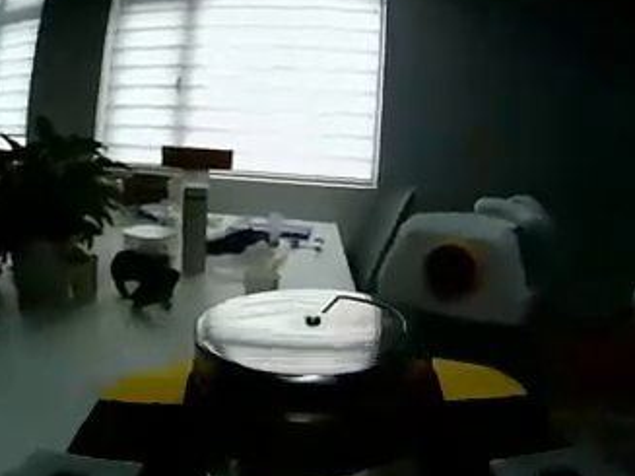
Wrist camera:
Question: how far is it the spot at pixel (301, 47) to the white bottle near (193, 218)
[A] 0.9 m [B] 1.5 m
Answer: [B]

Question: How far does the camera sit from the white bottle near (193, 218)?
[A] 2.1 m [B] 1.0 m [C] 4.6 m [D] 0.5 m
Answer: [B]

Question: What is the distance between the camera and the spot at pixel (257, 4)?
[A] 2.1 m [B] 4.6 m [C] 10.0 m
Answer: [A]

